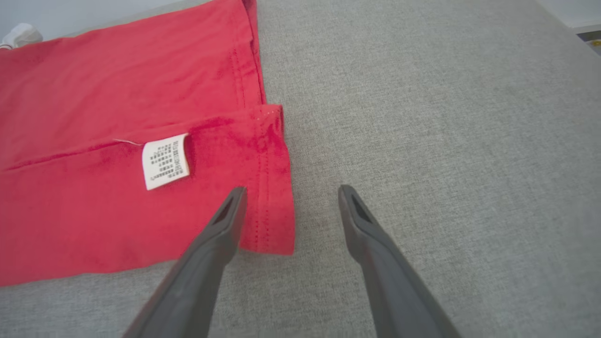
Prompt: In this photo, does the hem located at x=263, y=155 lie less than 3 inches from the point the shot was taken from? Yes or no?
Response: no

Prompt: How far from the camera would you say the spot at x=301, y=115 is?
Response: about 6.0 inches

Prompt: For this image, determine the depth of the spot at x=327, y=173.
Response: about 5.3 inches

